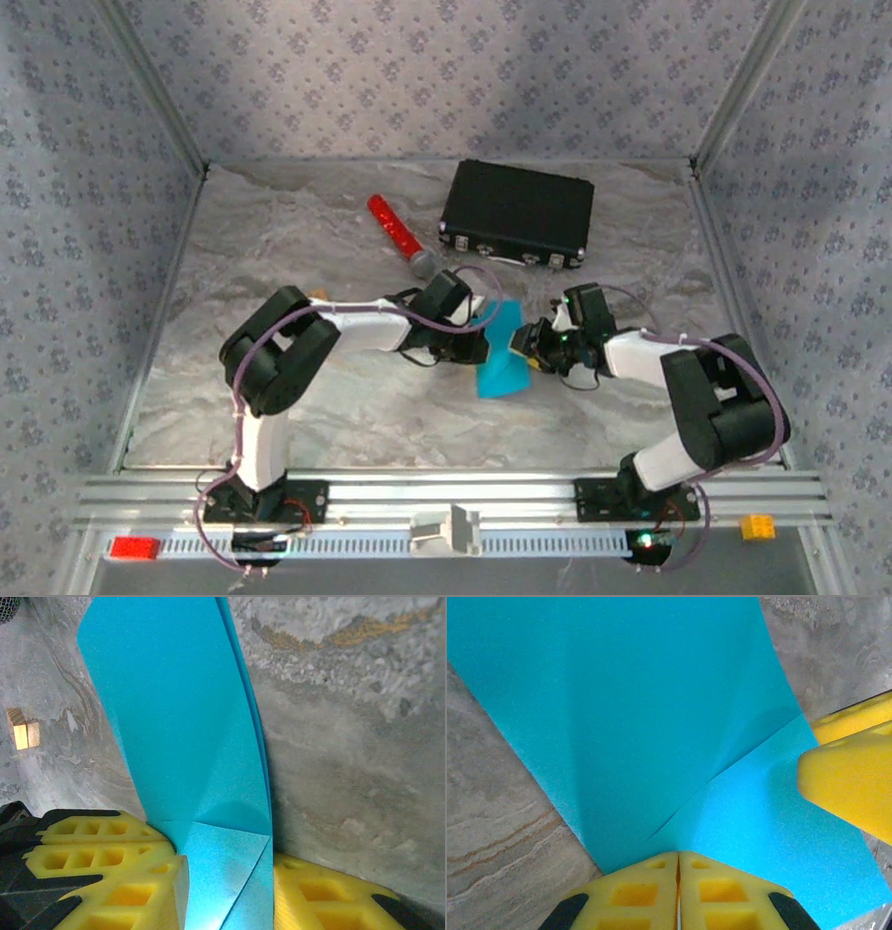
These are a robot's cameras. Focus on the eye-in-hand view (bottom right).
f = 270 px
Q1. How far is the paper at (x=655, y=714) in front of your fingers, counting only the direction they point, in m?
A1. 0.012 meters ahead.

